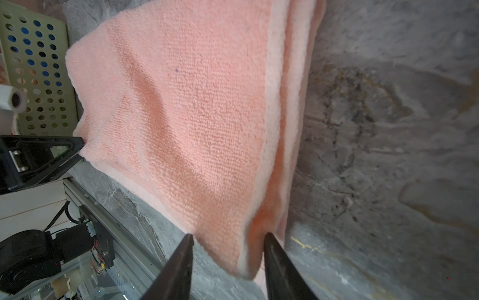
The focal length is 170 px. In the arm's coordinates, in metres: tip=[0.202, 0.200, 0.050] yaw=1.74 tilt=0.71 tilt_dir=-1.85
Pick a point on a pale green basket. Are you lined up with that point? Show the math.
Pale green basket: pixel (34, 38)
Spot straight below the gripper: (232, 237)
Error right in the image ≈ -0.396 m
Error up in the image ≈ 0.184 m
Image right, in the arm's axes = (cos(yaw), sin(yaw)) = (cos(1.74), sin(1.74)) = (-0.168, 0.986)
Image up, in the arm's axes = (-sin(yaw), cos(yaw)) = (-0.986, -0.168)
Move = error right · image right + error up · image up = -0.396 · (-0.168, 0.986) + 0.184 · (-0.986, -0.168) = (-0.115, -0.421) m
New position = tip + move = (0.202, 0.200) + (-0.115, -0.421) = (0.087, -0.221) m
Distance to move = √((-0.115)² + (-0.421)²) = 0.436 m
Lined up (within 0.02 m)? 0.436 ≥ 0.02, so no
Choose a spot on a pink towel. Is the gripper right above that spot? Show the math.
Pink towel: pixel (188, 74)
Spot straight below the gripper: (232, 237)
Error right in the image ≈ -0.042 m
Error up in the image ≈ 0.090 m
Image right, in the arm's axes = (cos(yaw), sin(yaw)) = (cos(1.74), sin(1.74)) = (-0.168, 0.986)
Image up, in the arm's axes = (-sin(yaw), cos(yaw)) = (-0.986, -0.168)
Move = error right · image right + error up · image up = -0.042 · (-0.168, 0.986) + 0.090 · (-0.986, -0.168) = (-0.082, -0.057) m
New position = tip + move = (0.202, 0.200) + (-0.082, -0.057) = (0.120, 0.143) m
Distance to move = √((-0.082)² + (-0.057)²) = 0.100 m
Lined up (within 0.02 m)? 0.100 ≥ 0.02, so no
